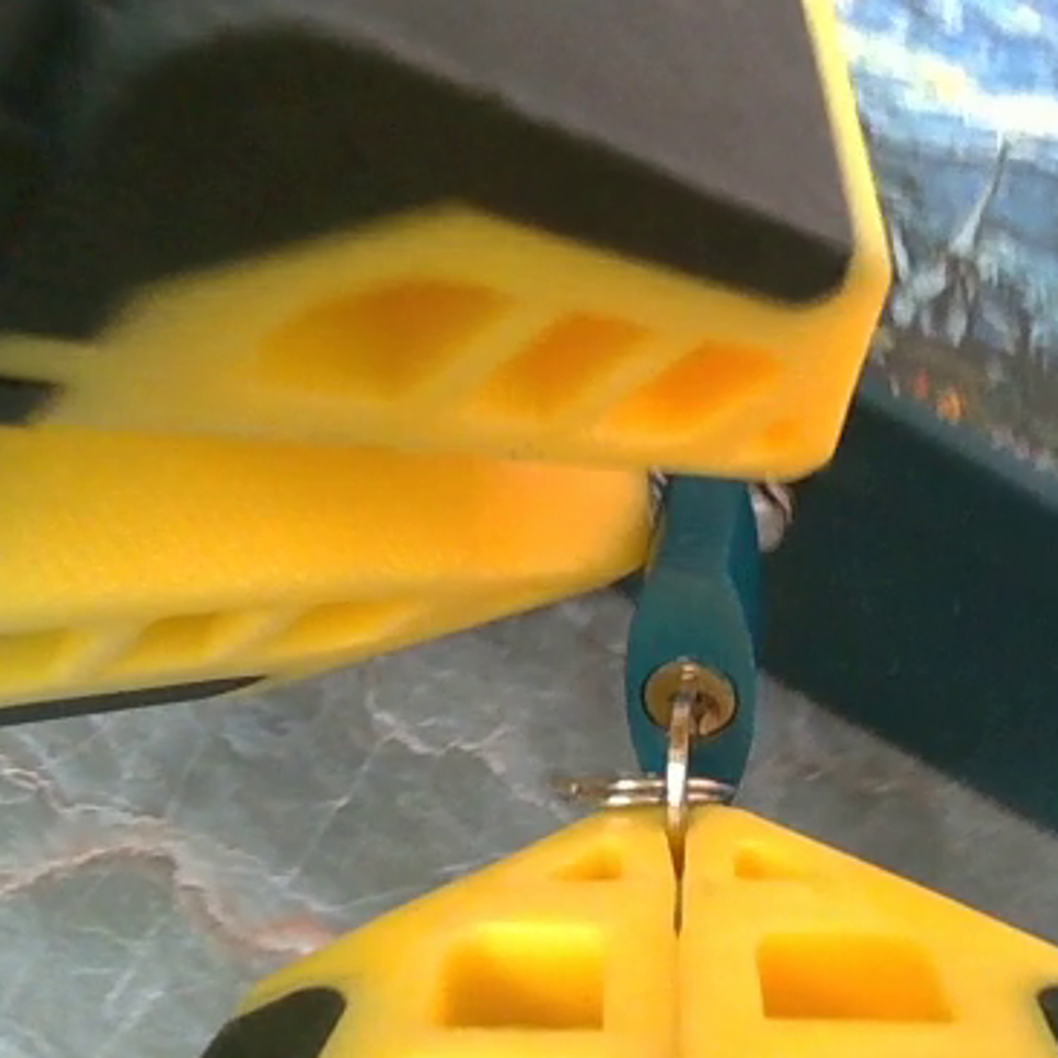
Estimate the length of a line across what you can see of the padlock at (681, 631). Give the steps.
Real size ≈ 1.2 cm
Endpoints: (631, 627), (755, 637)
Size in pixels = sqrt((755 - 631)^2 + (637 - 627)^2) = 124 px
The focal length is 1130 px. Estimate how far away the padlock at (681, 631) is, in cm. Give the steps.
Depth = focal length * real size / size in pixels = 1130 * 1.2 / 124 = 10.9 cm
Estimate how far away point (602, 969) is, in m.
0.069
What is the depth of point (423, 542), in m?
0.080
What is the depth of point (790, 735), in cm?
17.1
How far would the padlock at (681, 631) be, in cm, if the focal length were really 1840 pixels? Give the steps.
Depth = focal length * real size / size in pixels = 1840 * 1.2 / 124 = 17.8 cm
